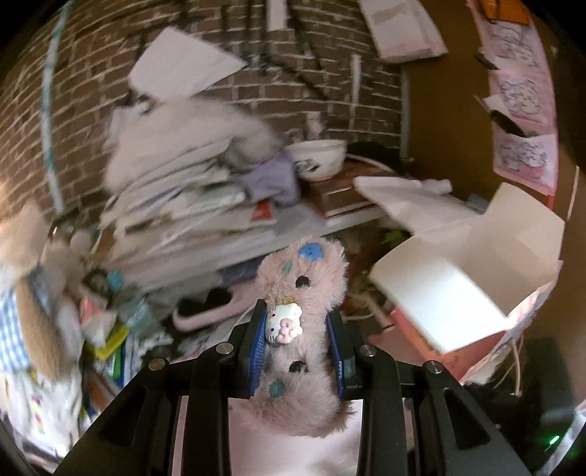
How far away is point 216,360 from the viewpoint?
0.071 meters

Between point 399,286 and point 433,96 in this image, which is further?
point 433,96

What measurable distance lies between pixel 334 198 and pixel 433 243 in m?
0.176

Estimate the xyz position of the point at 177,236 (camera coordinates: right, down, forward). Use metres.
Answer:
(-0.175, -0.020, 0.310)

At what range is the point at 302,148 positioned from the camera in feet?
1.166

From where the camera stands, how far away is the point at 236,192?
338 mm

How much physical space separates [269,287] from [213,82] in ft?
1.983

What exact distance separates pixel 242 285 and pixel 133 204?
0.726 feet

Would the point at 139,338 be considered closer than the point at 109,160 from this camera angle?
Yes

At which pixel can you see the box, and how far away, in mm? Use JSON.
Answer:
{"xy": [473, 271], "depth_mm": 268}

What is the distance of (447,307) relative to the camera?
0.137 m

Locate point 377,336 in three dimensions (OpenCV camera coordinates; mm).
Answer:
(114, 118, 275)

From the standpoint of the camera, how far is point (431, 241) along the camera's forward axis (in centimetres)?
23.4

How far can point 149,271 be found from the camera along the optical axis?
29.8 cm

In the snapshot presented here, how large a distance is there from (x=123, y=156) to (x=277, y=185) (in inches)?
12.48

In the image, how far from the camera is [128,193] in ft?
0.978

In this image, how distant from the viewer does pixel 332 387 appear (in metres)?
0.078
